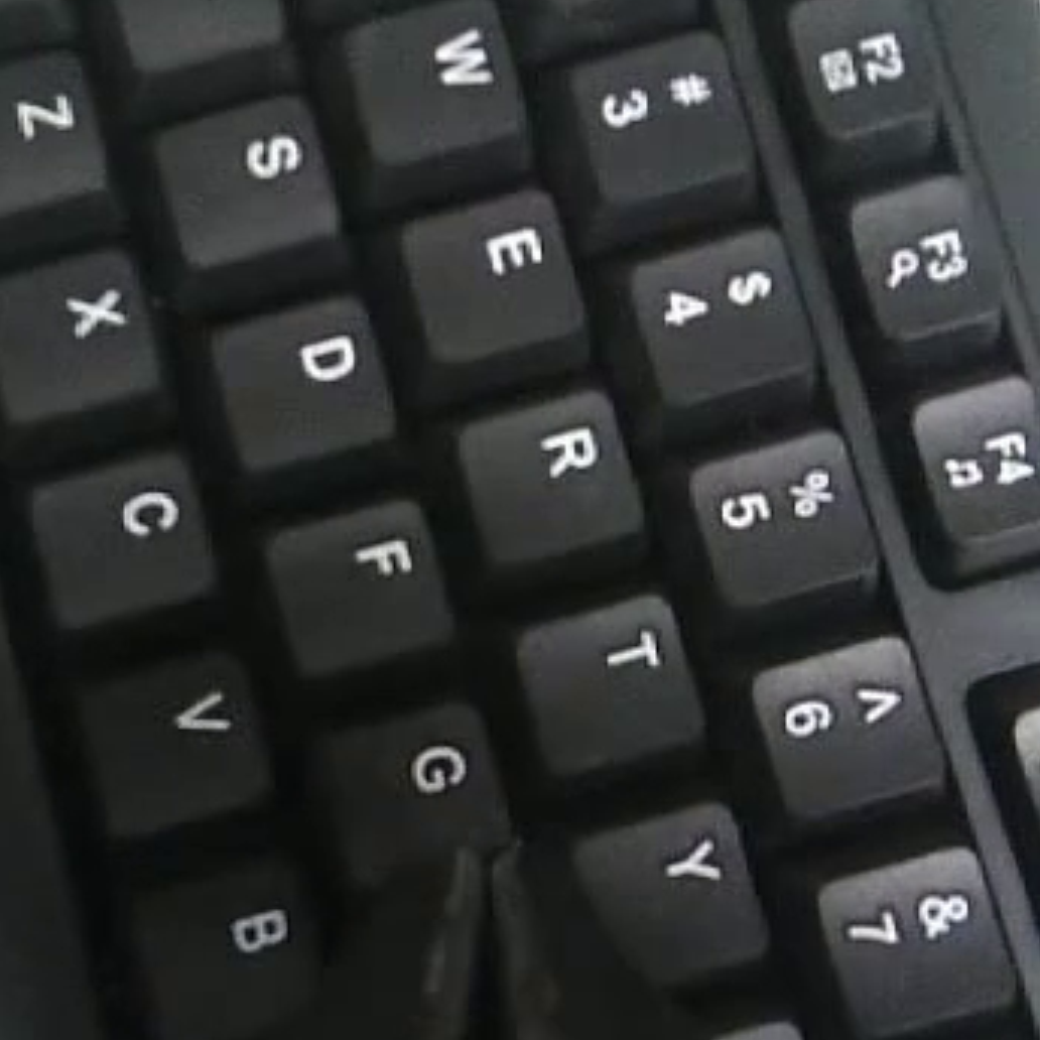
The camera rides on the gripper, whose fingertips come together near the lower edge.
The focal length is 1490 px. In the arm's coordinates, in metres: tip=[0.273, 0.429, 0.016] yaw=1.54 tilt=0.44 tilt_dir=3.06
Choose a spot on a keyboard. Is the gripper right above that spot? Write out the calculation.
Keyboard: pixel (231, 436)
Spot straight below the gripper: (480, 1016)
Gap right in the image ≈ -0.023 m
Gap up in the image ≈ 0.050 m
Image right, in the arm's axes = (cos(yaw), sin(yaw)) = (cos(1.54), sin(1.54)) = (0.031, 1.000)
Image up, in the arm's axes = (-sin(yaw), cos(yaw)) = (-1.000, 0.031)
Move = gap right * image right + gap up * image up = -0.023 * (0.031, 1.000) + 0.050 * (-1.000, 0.031) = (-0.051, -0.021) m
Target = tip + move = (0.273, 0.429) + (-0.051, -0.021) = (0.222, 0.408) m
Distance to move = sqrt((-0.051)^2 + (-0.021)^2) = 0.055 m
Lined up (within 0.02 m)? 0.055 >= 0.02, so no
